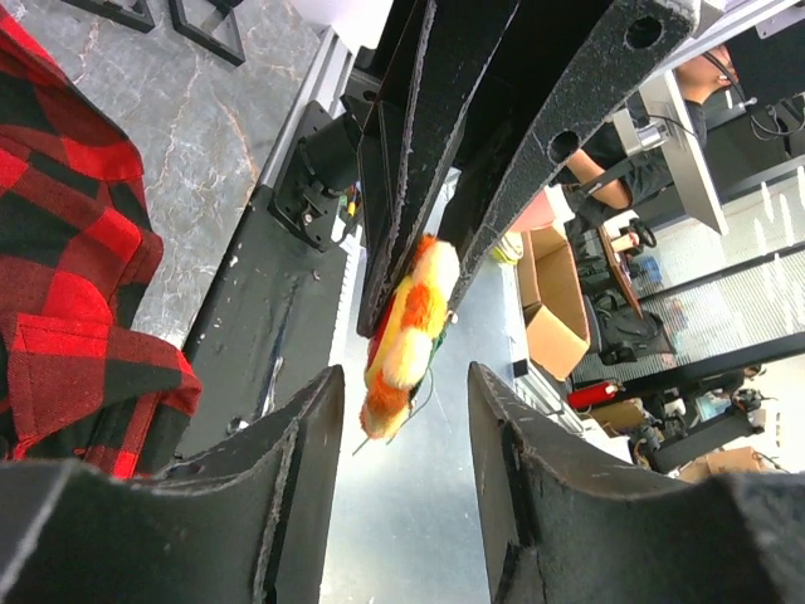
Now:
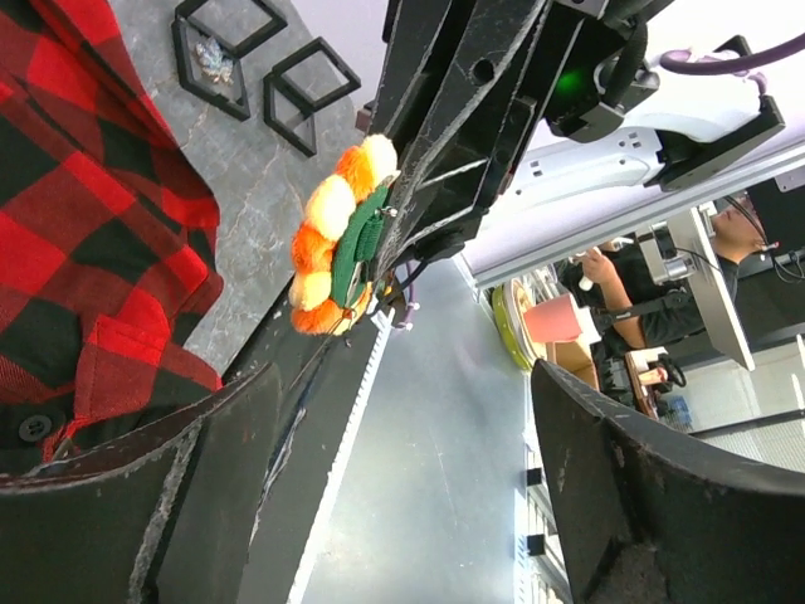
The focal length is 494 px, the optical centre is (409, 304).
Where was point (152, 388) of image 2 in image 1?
[104, 384]
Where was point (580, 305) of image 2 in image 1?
[553, 184]
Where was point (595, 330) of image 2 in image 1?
[569, 209]
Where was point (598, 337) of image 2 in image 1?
[572, 215]
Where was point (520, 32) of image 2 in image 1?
out of view
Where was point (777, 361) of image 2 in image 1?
[743, 211]
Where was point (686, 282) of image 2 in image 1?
[659, 150]
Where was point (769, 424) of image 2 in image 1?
[733, 273]
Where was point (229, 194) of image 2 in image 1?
[149, 130]
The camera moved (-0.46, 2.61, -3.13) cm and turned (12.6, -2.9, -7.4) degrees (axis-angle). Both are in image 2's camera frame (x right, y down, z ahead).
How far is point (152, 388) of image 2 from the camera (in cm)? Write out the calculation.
Match in image 1: (104, 384)
Lens distortion: small
Corrected for the turn = (104, 384) rotated by (-12.6, 2.9, 7.4) degrees = (108, 456)
Disparity in y = 456 - 388 = 68 px
Pixels from centre = 456 - 304 = 152 px
Depth = (focal length · move down - pixels from centre · move ahead) / disparity = (494 · 2.61 - 152 · (-3.13)) / 68 = (1289.34 - (-475.76)) / 68 = 1765.1 / 68 = 26.0 cm
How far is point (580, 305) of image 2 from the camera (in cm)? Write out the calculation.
Match in image 1: (553, 184)
Lens distortion: small
Corrected for the turn = (553, 184) rotated by (-12.6, 2.9, 7.4) degrees = (584, 314)
Disparity in y = 314 - 305 = 9 px, too small to triangulate
Depth by eye ≈ 153.7 cm
